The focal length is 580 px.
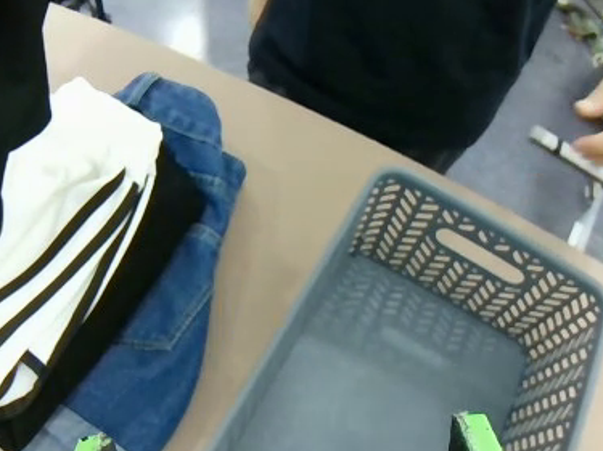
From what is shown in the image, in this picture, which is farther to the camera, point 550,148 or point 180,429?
point 550,148

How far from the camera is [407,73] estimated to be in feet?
2.231

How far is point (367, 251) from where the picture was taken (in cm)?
53.8

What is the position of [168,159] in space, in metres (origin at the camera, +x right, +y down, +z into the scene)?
(-0.113, -0.057, 0.487)

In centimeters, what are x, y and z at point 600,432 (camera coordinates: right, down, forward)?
(29.5, 19.7, 49.7)

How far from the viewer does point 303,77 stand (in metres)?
0.755

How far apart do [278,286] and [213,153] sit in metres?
0.133

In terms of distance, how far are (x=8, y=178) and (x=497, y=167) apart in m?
1.683

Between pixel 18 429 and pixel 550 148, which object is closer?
pixel 18 429

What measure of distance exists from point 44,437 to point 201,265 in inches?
7.38

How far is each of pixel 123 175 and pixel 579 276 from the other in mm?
364

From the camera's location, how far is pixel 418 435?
18.32 inches

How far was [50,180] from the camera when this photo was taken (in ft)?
1.377

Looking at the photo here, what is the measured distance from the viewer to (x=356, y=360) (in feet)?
1.613

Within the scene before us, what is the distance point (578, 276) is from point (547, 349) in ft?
0.285

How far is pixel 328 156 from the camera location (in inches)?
24.00

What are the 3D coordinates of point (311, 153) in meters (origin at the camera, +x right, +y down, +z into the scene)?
(0.010, -0.075, 0.607)

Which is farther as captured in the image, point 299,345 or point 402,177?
point 299,345

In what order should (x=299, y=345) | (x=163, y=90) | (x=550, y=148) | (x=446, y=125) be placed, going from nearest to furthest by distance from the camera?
(x=299, y=345) < (x=163, y=90) < (x=446, y=125) < (x=550, y=148)

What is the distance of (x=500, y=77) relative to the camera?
26.98 inches

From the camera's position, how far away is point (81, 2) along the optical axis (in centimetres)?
190.3

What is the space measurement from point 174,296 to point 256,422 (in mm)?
121

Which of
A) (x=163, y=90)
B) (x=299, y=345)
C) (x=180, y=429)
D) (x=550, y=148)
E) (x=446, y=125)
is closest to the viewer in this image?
(x=180, y=429)
